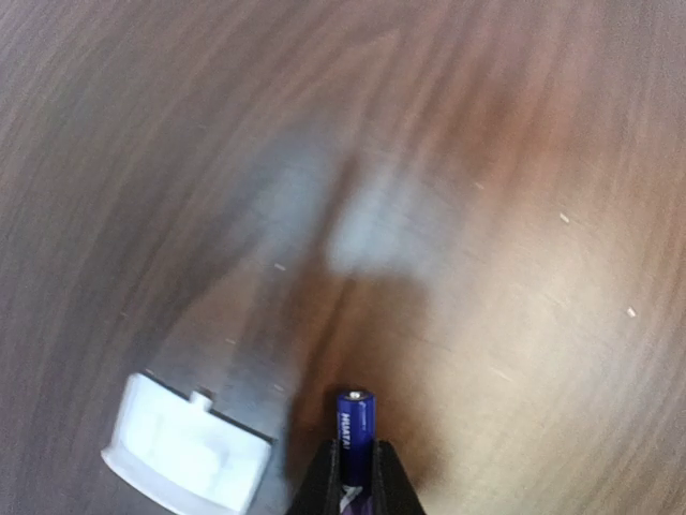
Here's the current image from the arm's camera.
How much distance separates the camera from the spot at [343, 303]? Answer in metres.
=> 0.099 m
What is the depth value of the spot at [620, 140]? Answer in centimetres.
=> 10.0 cm
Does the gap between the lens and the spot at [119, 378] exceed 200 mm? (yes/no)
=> no
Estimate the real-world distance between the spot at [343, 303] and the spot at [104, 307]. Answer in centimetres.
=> 7.9 cm
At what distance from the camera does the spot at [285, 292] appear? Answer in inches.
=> 3.9 in
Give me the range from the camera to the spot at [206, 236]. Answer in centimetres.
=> 10.0 cm
